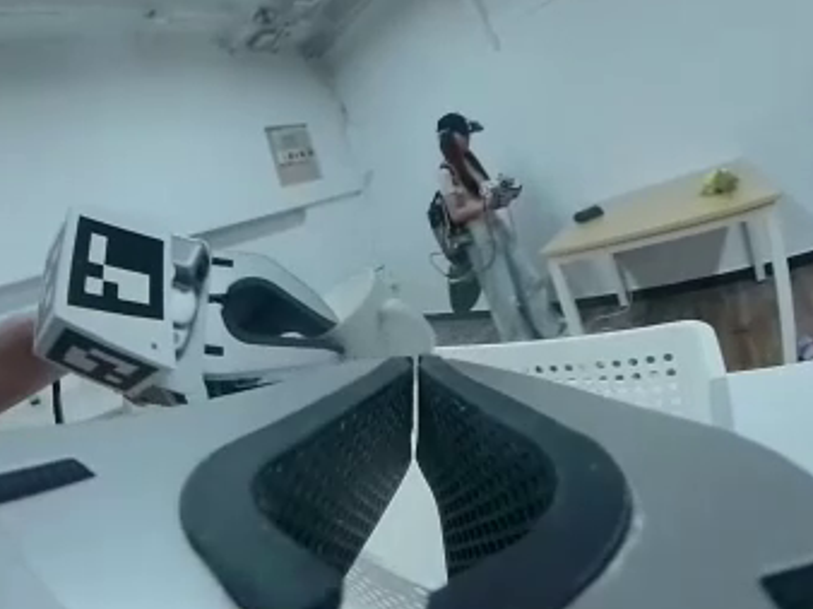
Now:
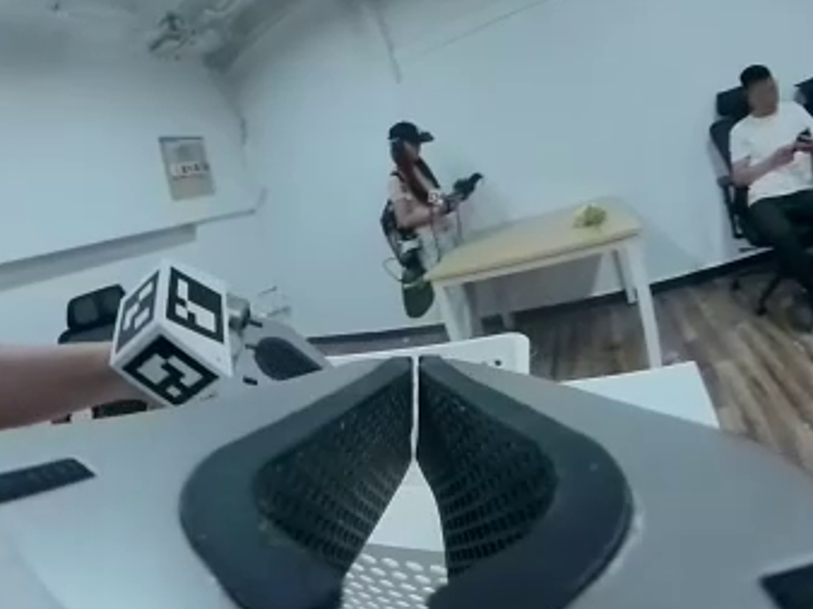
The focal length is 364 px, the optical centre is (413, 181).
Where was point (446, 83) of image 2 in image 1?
[548, 47]
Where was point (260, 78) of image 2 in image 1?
[357, 61]
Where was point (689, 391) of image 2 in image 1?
out of view
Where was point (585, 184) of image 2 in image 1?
[713, 147]
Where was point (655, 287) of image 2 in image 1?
[792, 262]
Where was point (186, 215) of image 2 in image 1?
[295, 200]
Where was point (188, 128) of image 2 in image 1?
[292, 117]
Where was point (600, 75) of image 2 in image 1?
[717, 25]
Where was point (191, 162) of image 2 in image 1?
[296, 149]
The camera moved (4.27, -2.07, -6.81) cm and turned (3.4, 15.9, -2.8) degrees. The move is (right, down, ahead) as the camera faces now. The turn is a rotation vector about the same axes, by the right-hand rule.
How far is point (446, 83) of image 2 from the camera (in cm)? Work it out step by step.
Same point in image 1: (548, 47)
Lens distortion: too large to triangulate
Depth by eye ≈ 254.9 cm
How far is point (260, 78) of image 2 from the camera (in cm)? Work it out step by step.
Same point in image 1: (357, 61)
Lens distortion: too large to triangulate
Depth by eye ≈ 323.6 cm
